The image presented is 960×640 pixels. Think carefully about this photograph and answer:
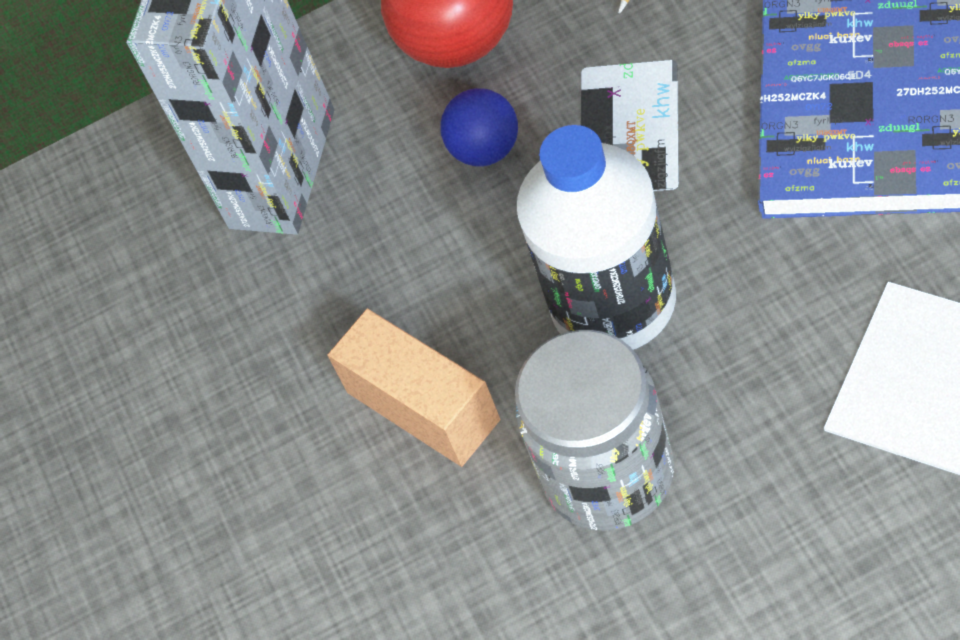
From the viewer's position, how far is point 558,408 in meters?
1.02

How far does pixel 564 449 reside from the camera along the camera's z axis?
1.02m

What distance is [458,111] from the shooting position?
1187mm

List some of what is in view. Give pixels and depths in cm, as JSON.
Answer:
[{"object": "ball", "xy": [479, 127], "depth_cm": 118.2}, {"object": "box", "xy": [414, 387], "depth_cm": 110.4}]

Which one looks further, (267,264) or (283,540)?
(267,264)

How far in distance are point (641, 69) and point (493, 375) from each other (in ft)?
0.67

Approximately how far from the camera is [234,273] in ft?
3.98

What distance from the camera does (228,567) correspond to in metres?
1.12

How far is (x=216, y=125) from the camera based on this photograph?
1.13 m

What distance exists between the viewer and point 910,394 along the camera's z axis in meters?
1.09

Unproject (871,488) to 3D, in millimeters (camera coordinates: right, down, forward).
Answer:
(192, 83, 1075)

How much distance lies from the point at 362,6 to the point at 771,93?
0.850ft

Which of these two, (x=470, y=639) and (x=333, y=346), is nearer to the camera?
(x=470, y=639)

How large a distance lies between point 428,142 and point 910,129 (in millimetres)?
268

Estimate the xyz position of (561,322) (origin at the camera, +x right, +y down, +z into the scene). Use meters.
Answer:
(0.042, 0.001, 1.133)

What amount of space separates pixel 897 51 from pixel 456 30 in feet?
0.79

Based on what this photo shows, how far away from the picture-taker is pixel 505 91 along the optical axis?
1239mm
